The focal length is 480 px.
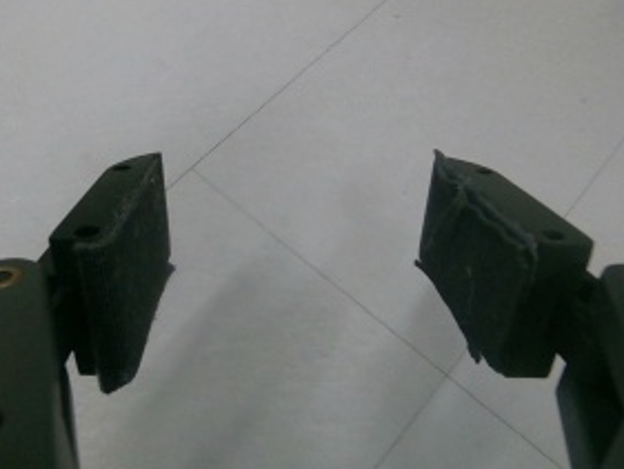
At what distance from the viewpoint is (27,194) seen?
143mm

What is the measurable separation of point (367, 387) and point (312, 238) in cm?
4.3

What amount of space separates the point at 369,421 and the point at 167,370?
0.169 ft

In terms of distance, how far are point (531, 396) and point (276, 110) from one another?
0.109m

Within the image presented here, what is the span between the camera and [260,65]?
6.59 inches

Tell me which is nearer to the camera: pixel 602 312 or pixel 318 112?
pixel 602 312

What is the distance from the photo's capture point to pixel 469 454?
0.374ft

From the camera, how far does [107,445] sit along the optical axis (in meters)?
0.112

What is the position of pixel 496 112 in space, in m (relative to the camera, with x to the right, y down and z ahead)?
(0.058, -0.039, 0.159)

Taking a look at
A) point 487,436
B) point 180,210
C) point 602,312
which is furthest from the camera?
point 180,210

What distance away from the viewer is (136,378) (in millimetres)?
119

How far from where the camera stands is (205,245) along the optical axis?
0.136 meters

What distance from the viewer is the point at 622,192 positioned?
14.7 centimetres

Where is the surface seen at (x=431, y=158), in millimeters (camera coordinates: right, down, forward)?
(36, -23, 151)

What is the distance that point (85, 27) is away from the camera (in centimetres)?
17.6

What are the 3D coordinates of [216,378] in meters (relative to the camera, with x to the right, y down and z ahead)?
(-0.024, 0.036, 0.120)

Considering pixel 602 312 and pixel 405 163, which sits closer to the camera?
pixel 602 312

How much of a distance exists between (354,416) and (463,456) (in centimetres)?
2.6

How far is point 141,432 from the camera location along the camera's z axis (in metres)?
0.113

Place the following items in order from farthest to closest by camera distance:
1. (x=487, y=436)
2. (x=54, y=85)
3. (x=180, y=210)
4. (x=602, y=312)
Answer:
(x=54, y=85), (x=180, y=210), (x=487, y=436), (x=602, y=312)

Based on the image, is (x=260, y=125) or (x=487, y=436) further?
(x=260, y=125)

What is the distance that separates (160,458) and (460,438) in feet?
0.232

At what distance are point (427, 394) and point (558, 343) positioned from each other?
47mm
